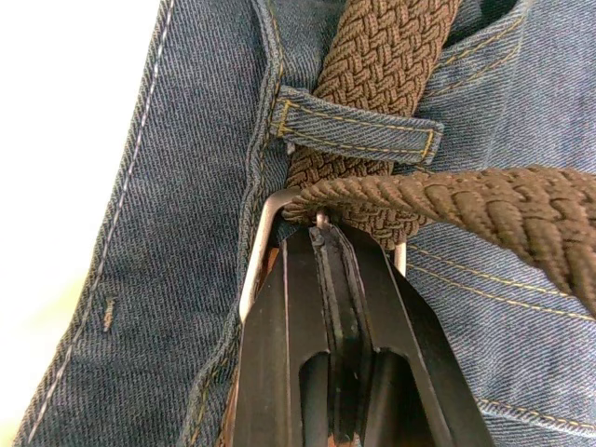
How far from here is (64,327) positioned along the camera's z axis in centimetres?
8.7

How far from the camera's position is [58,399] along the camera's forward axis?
3.30 inches

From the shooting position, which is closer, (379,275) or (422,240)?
(379,275)

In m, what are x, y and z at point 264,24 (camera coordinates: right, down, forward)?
(-0.008, -0.049, 0.092)

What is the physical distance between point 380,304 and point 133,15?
0.313 ft

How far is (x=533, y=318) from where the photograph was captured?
105 millimetres

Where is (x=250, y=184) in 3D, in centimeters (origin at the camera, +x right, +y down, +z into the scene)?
(-1.2, -0.9, 9.6)

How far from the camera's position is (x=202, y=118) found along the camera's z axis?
96 millimetres

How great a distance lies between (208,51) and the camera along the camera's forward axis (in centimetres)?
9.6

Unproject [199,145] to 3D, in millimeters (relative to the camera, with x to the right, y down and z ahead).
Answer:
(-26, -20, 96)

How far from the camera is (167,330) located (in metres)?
0.092

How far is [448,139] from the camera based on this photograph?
103 millimetres

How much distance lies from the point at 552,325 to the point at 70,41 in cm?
15.4

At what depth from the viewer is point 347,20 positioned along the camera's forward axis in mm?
93

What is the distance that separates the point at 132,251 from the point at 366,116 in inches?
2.65

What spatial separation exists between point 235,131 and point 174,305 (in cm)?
4.8

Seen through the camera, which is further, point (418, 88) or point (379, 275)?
point (418, 88)

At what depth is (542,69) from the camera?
4.33 inches

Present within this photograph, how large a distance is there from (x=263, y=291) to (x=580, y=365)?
3.86 inches
